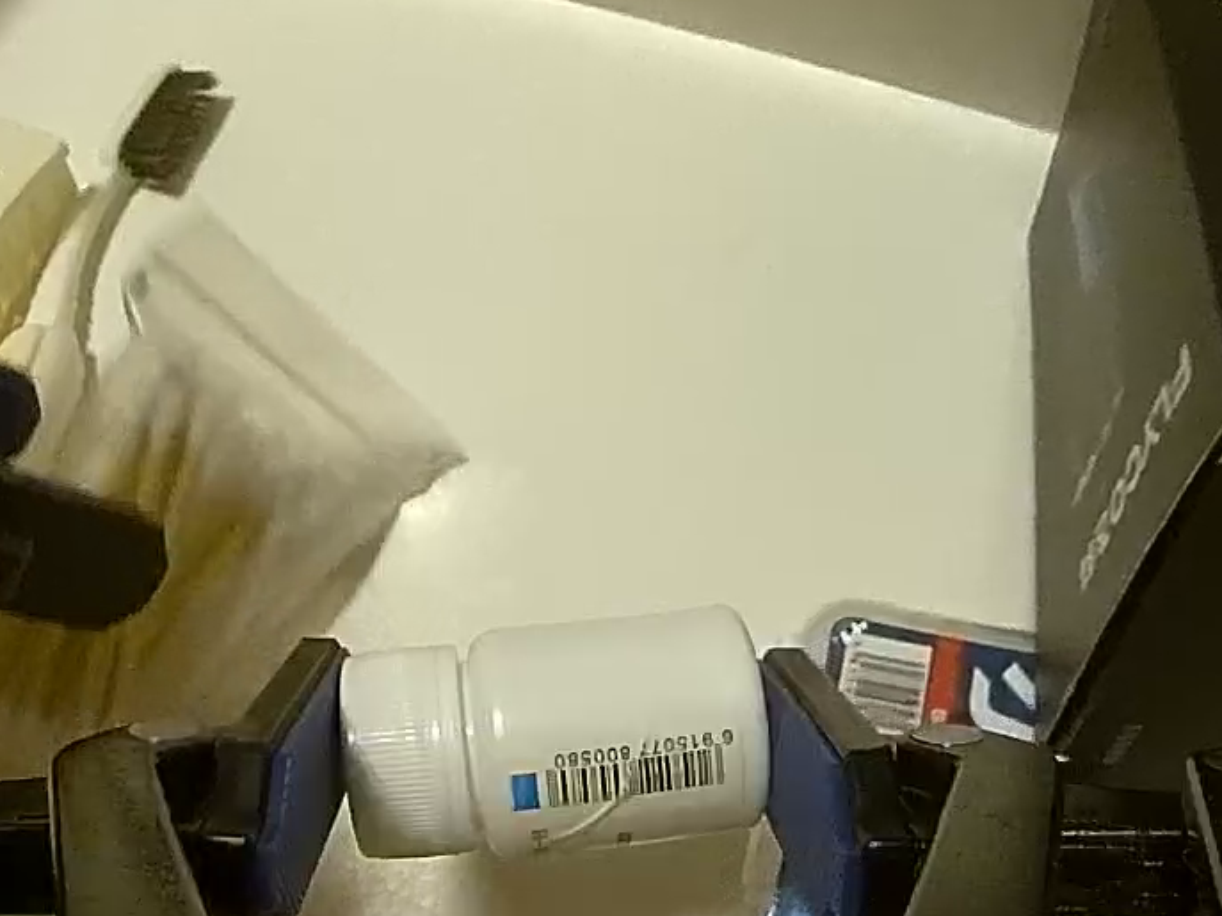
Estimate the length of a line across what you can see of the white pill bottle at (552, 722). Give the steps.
Actual span ~ 2.3 cm
Opposite edges: (542, 625), (565, 850)
Span in pixels = sqrt((565 - 542)**2 + (850 - 625)**2) = 226 px
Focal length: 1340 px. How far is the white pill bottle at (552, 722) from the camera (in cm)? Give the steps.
Distance from the camera = focal length * actual span / span in pixels = 1340 * 2.3 / 226 = 13.6 cm
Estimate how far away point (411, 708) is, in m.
0.13
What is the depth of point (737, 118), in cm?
28.3
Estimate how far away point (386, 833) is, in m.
0.13
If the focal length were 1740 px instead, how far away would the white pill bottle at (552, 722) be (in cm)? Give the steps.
Distance from the camera = focal length * actual span / span in pixels = 1740 * 2.3 / 226 = 17.7 cm
